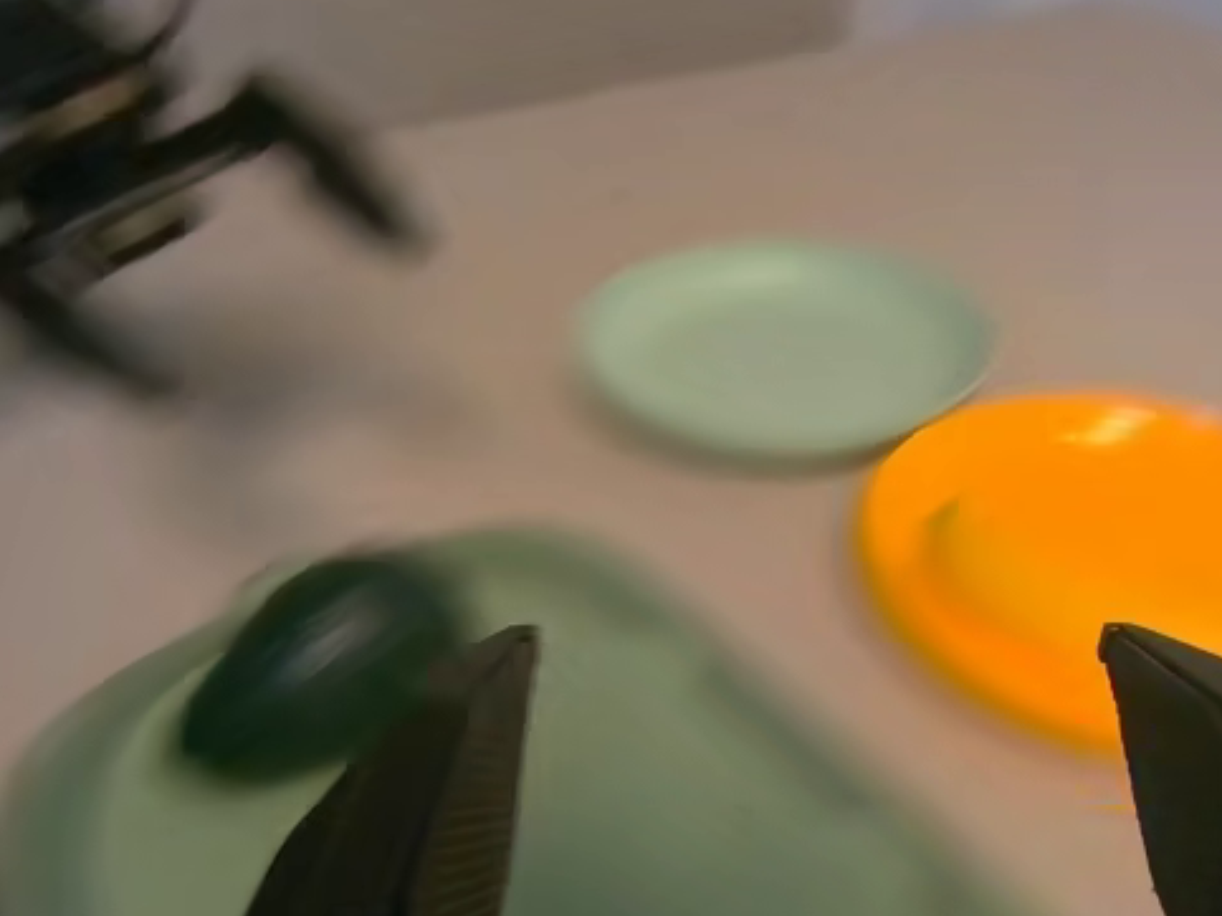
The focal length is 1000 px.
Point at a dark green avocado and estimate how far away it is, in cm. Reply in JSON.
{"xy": [337, 651], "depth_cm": 28.4}
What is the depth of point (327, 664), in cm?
28.4
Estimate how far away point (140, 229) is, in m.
0.290
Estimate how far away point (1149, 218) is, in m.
0.576
